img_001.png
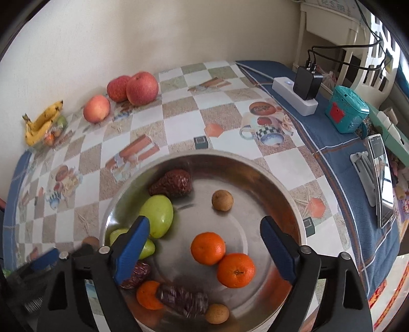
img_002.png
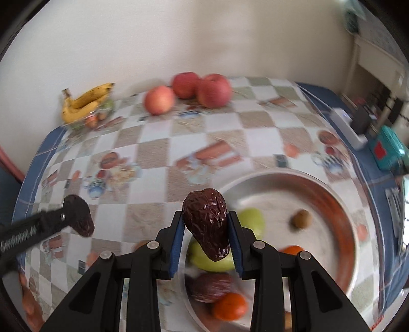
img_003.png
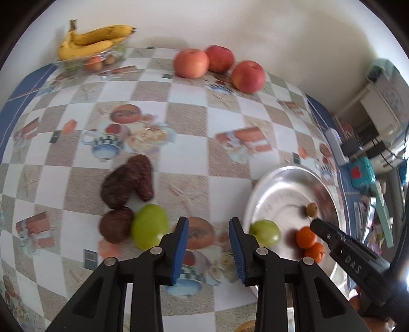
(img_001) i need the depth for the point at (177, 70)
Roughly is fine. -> 0.36 m from the camera.
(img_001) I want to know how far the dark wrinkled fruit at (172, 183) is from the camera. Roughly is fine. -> 0.17 m, roughly.
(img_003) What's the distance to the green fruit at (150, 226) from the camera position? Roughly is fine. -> Roughly 0.13 m.
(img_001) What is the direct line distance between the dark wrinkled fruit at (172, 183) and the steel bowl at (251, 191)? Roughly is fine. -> 0.09 m or so.
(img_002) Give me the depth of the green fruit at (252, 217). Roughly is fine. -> Roughly 0.15 m.
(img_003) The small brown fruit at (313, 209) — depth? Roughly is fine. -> It's 0.22 m away.
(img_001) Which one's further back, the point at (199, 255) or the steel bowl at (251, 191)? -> The farther one is the steel bowl at (251, 191).
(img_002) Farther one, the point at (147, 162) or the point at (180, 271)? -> The point at (147, 162) is deeper.
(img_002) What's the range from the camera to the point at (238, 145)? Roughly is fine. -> Somewhere near 0.24 m.
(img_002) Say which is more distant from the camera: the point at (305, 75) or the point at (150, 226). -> The point at (305, 75) sits farther back.
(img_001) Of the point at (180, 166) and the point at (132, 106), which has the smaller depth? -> It looks like the point at (180, 166) is nearer.
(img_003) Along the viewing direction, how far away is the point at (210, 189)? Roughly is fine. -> The point at (210, 189) sits about 0.20 m away.
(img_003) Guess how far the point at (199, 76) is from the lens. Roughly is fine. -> Somewhere near 0.26 m.
